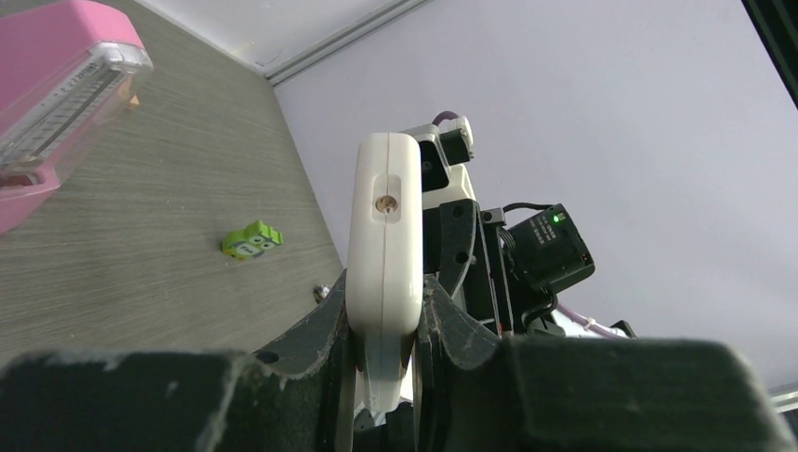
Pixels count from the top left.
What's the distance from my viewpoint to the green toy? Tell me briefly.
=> It's roughly 53.4cm from the lens.
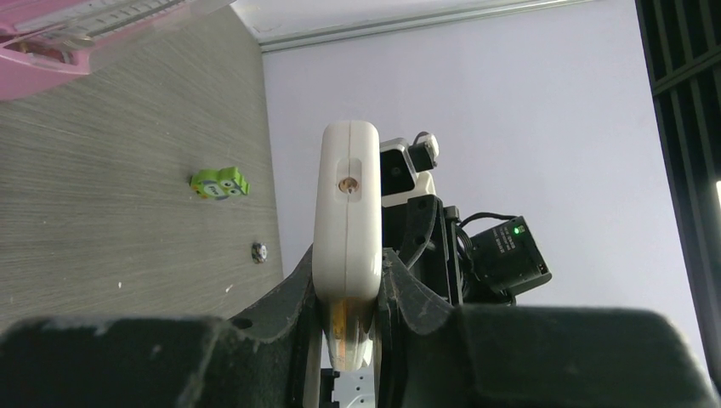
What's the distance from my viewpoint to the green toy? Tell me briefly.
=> It's roughly 50.8cm from the lens.
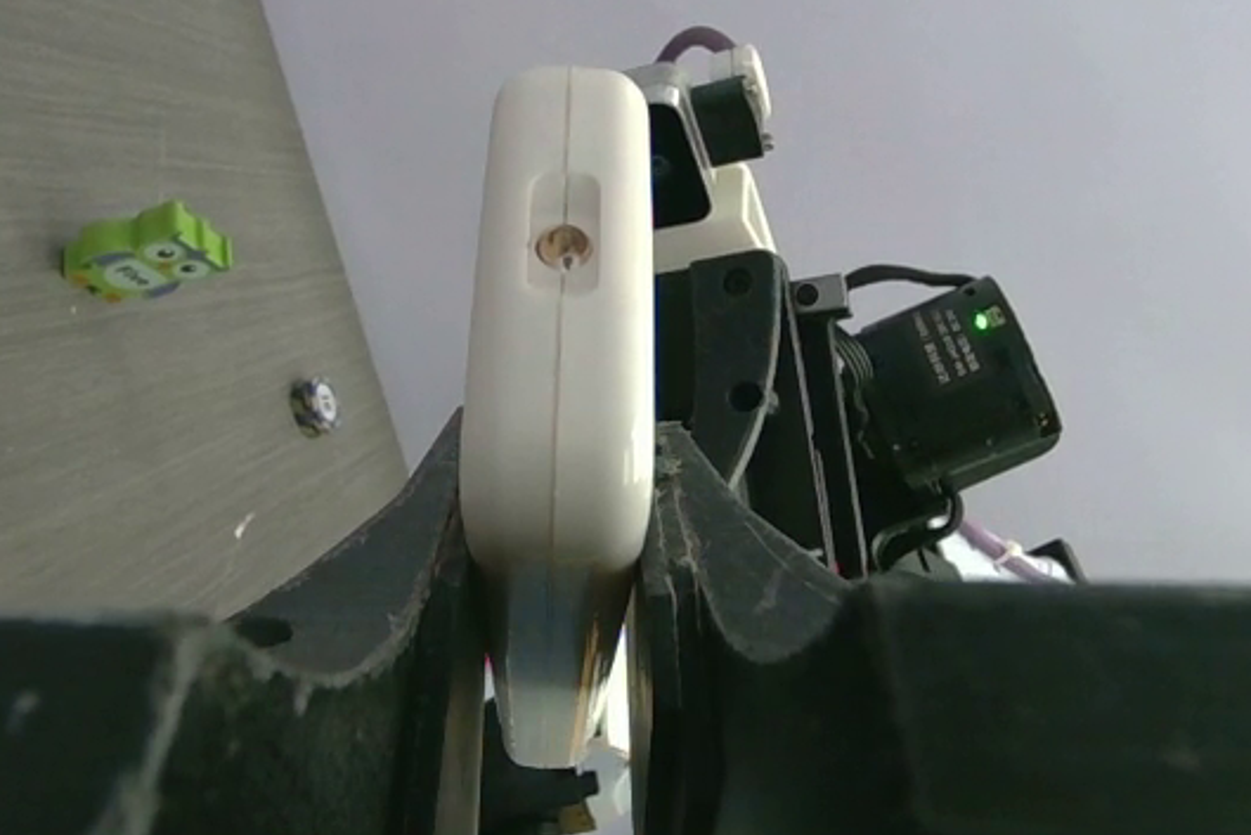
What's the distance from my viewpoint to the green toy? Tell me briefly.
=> It's roughly 49.5cm from the lens.
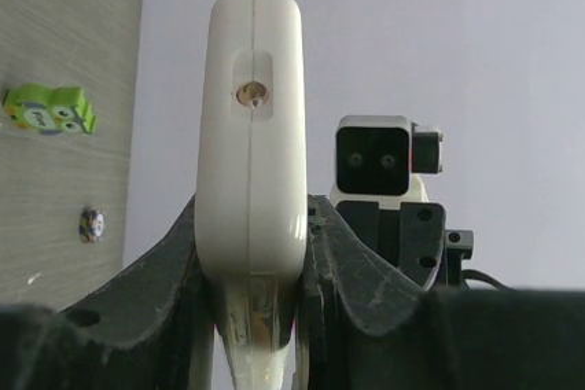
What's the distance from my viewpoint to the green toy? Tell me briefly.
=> It's roughly 51.0cm from the lens.
